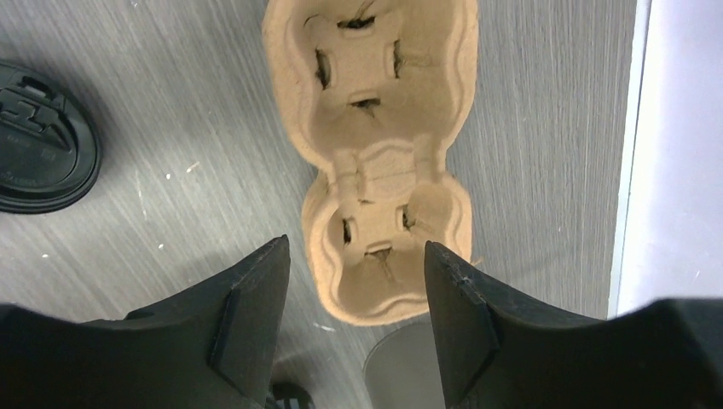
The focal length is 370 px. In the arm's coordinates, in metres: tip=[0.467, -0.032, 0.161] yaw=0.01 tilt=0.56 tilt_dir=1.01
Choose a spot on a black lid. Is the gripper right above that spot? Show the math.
Black lid: pixel (49, 136)
Where the gripper would land: (311, 181)
Offset right in the image: about -0.148 m
Offset up in the image: about 0.027 m
Image right, in the arm's axes = (cos(yaw), sin(yaw)) = (cos(0.01), sin(0.01)) = (1.000, 0.010)
Image up, in the arm's axes = (-sin(yaw), cos(yaw)) = (-0.010, 1.000)
Move = offset right * image right + offset up * image up = -0.148 * (1.000, 0.010) + 0.027 * (-0.010, 1.000) = (-0.148, 0.026) m
New position = tip + move = (0.467, -0.032) + (-0.148, 0.026) = (0.319, -0.006) m
Distance to move = sqrt((-0.148)^2 + 0.026^2) = 0.150 m
Lined up (within 0.02 m)? 0.150 >= 0.02, so no
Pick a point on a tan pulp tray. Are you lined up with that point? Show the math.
Tan pulp tray: pixel (373, 60)
Where the gripper would land: (311, 181)
Offset right in the image: about 0.045 m
Offset up in the image: about 0.069 m
Image right, in the arm's axes = (cos(yaw), sin(yaw)) = (cos(0.01), sin(0.01)) = (1.000, 0.010)
Image up, in the arm's axes = (-sin(yaw), cos(yaw)) = (-0.010, 1.000)
Move = offset right * image right + offset up * image up = 0.045 * (1.000, 0.010) + 0.069 * (-0.010, 1.000) = (0.044, 0.069) m
New position = tip + move = (0.467, -0.032) + (0.044, 0.069) = (0.511, 0.037) m
Distance to move = sqrt(0.044^2 + 0.069^2) = 0.082 m
Lined up (within 0.02 m)? 0.082 >= 0.02, so no
